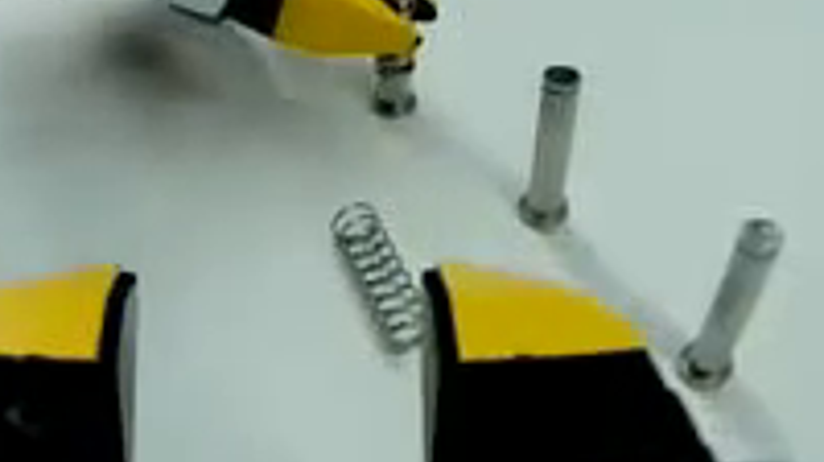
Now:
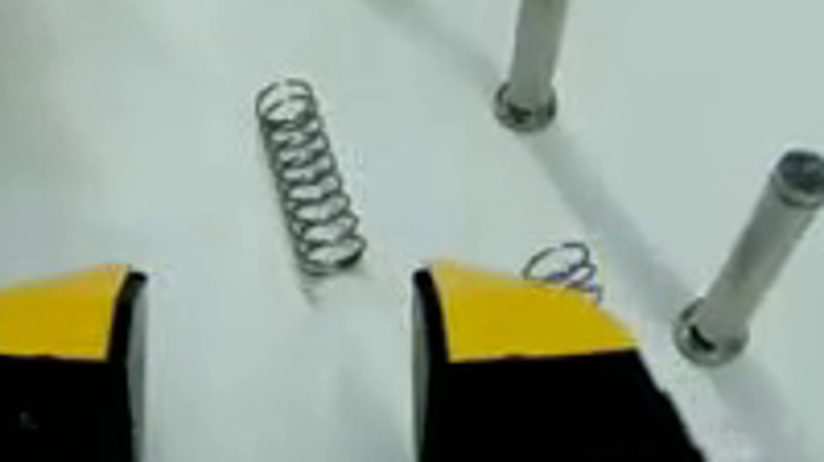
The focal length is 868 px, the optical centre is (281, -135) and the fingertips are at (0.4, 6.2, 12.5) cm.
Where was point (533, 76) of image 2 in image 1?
[548, 186]
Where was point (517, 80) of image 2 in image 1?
[535, 190]
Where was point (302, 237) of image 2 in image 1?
[385, 321]
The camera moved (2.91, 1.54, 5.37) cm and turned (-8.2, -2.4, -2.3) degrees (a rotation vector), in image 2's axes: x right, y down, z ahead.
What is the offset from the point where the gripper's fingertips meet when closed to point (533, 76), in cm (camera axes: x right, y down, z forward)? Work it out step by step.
Match in image 1: (548, 186)
Lens distortion: too large to triangulate
Estimated depth ≈ 20.1 cm
Right of the camera ≈ 6.1 cm
Down from the camera ≈ 5.1 cm
Offset = (right, down, depth) − fingertips = (6.1, 5.1, 20.1) − (0.4, 6.2, 12.5) = (5.7, -1.1, 7.6) cm
Between the fingers? no
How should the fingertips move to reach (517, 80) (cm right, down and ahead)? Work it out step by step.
Match in image 1: (535, 190)
Lens distortion: too large to triangulate
Estimated depth ≈ 20.6 cm
Right of the camera ≈ 5.9 cm
Down from the camera ≈ 5.3 cm
Offset = (right, down, depth) − fingertips = (5.9, 5.3, 20.6) − (0.4, 6.2, 12.5) = (5.5, -0.9, 8.1) cm
Between the fingers? no
